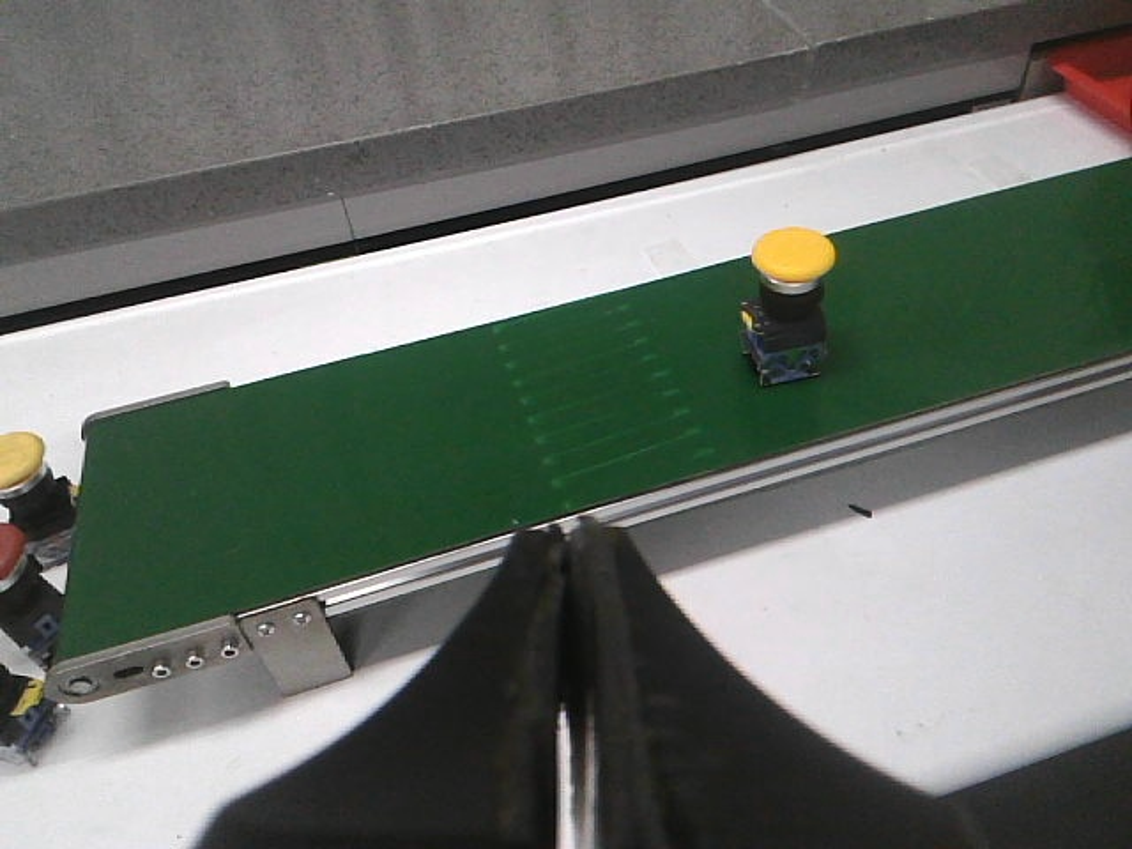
**Question:** Which way, right or left, should the view swing so the shot moves off the yellow button at (791, 255) and onto the red button at (13, 540)?
**Answer:** left

**Question:** If a crop box centered on the yellow button at (791, 255) were slid until it was centered on the red button at (13, 540), would it slide left or right?
**Answer:** left

